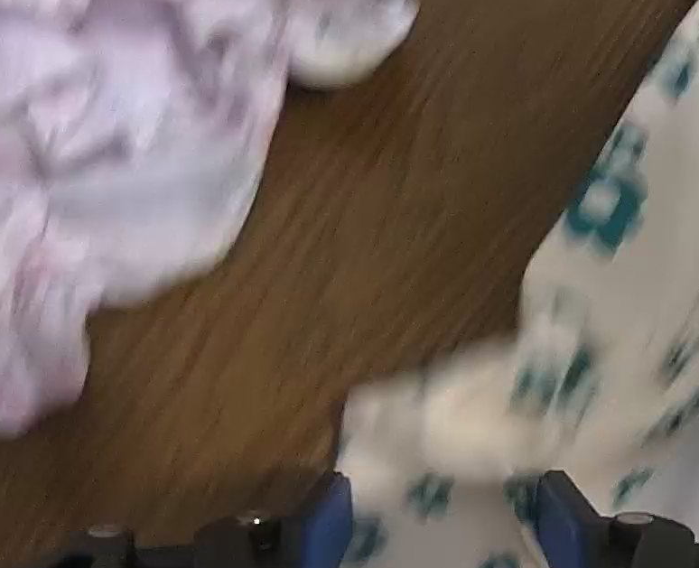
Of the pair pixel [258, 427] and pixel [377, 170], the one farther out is pixel [377, 170].
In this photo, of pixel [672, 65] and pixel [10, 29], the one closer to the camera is pixel [10, 29].
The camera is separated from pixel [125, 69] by 191 mm.
